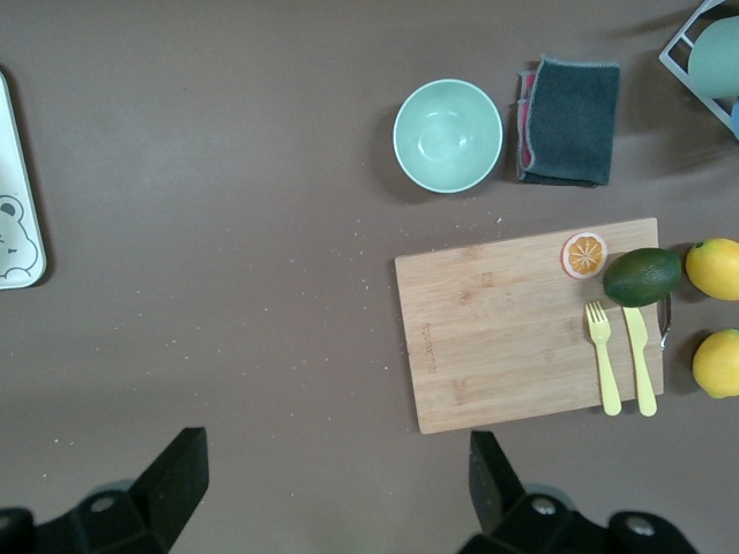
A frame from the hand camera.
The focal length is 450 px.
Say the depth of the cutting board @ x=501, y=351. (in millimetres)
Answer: Depth: 568mm.
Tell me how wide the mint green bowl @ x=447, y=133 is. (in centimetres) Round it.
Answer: It measures about 12cm.
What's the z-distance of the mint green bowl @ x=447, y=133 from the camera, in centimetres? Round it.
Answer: 52cm, roughly.
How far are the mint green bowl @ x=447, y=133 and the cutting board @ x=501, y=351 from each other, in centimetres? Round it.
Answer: 28cm or so.
